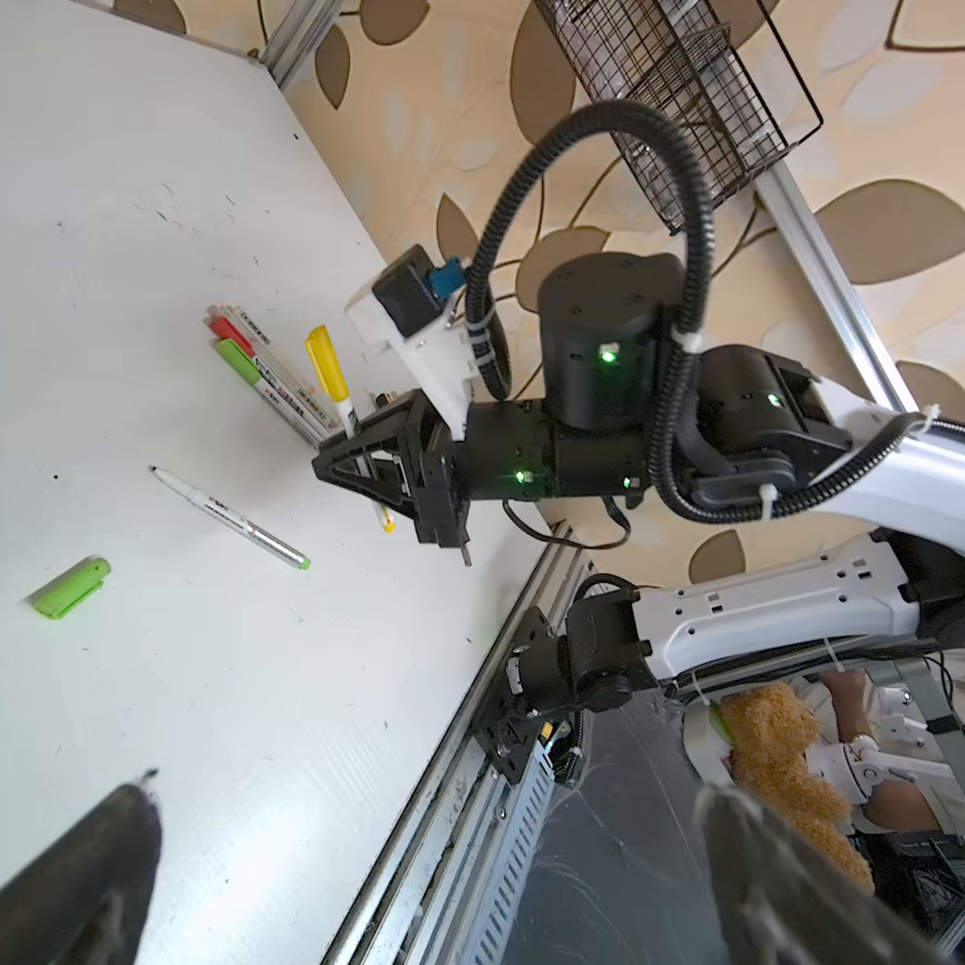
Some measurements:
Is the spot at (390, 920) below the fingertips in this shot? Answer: yes
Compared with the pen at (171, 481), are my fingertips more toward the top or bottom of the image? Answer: bottom
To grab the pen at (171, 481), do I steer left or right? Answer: left
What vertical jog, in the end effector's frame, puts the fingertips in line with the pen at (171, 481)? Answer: down: 3.0 inches
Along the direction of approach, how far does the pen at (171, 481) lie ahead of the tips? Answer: about 11.5 inches
